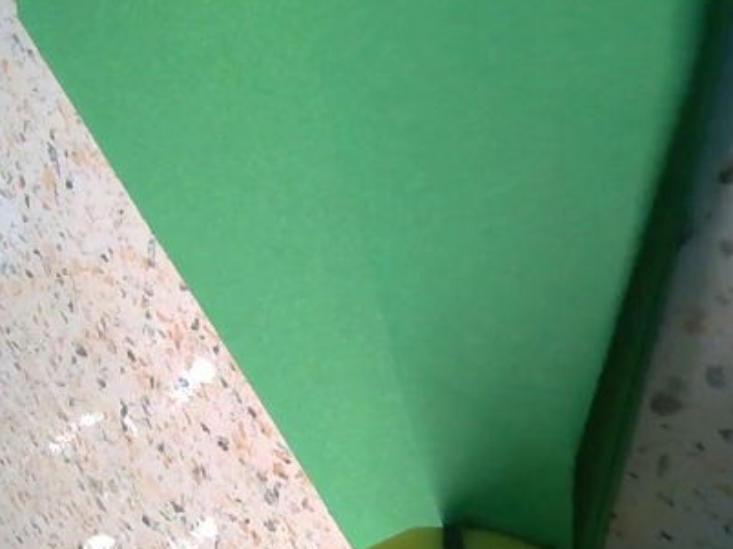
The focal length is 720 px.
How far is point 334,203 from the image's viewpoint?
82 mm

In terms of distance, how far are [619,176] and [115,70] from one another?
73 millimetres

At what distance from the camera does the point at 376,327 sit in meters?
0.085

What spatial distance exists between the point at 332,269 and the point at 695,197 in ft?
0.142

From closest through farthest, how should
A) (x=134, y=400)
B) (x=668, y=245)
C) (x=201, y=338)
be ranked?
(x=668, y=245) < (x=201, y=338) < (x=134, y=400)

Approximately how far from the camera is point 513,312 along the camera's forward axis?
0.228ft

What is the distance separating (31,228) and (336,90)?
99 millimetres

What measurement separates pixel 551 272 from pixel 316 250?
3.3 centimetres

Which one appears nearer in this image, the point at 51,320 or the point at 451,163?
the point at 451,163

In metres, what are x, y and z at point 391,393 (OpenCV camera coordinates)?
(0.003, 0.015, 0.087)

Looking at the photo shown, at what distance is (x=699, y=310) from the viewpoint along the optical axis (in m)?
0.061

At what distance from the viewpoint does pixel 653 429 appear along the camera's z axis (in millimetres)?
67

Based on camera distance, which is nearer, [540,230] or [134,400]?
[540,230]

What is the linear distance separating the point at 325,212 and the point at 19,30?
78mm

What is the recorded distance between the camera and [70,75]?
0.109m

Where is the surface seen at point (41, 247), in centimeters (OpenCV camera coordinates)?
(-6.5, -0.5, 15.1)

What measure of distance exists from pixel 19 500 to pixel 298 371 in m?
0.159

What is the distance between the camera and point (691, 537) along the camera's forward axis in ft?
0.222

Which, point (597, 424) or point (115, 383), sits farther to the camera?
point (115, 383)

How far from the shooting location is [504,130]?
63mm

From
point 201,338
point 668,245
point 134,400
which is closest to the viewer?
point 668,245

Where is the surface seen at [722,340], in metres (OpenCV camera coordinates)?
(0.032, 0.006, 0.060)

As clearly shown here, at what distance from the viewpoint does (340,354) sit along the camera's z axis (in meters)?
0.092
